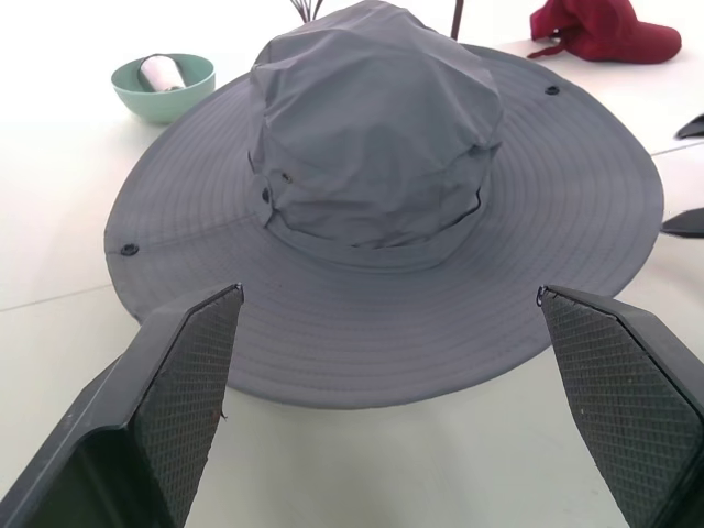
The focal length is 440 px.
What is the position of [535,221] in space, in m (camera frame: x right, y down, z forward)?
(0.099, -0.025, 0.234)

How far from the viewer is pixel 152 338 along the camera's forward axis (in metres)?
0.070

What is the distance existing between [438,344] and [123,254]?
17.4 centimetres

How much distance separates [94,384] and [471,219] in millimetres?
208

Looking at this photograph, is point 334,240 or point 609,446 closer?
point 609,446

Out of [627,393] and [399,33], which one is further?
[399,33]

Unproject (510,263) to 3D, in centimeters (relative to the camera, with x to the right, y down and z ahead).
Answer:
(8.1, -0.2, 22.0)

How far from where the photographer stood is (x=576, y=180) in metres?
0.243

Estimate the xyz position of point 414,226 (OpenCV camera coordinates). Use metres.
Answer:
(0.032, -0.021, 0.224)

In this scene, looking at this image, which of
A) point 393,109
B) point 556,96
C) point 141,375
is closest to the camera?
point 141,375

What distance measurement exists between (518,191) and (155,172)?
22.5 cm

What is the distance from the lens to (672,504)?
0.208 feet

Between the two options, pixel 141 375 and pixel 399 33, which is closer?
pixel 141 375

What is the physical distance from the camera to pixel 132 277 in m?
0.226

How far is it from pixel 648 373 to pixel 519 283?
147 mm

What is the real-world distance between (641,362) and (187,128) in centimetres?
30.5

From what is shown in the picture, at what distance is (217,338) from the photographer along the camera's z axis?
85 mm

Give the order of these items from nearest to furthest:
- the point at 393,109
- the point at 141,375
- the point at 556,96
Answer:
the point at 141,375, the point at 393,109, the point at 556,96

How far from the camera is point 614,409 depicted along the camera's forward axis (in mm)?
76

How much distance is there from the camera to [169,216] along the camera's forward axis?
0.256 m

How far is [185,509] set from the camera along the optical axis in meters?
0.069

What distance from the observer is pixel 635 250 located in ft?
0.662

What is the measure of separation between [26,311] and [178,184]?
0.143 metres
